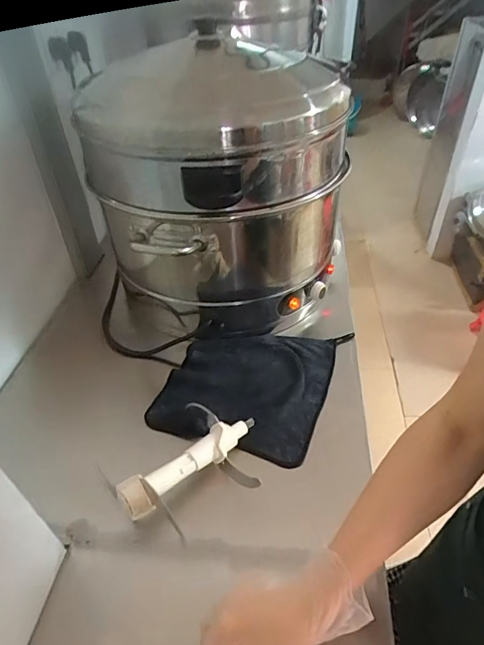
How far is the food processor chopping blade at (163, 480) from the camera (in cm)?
61.6
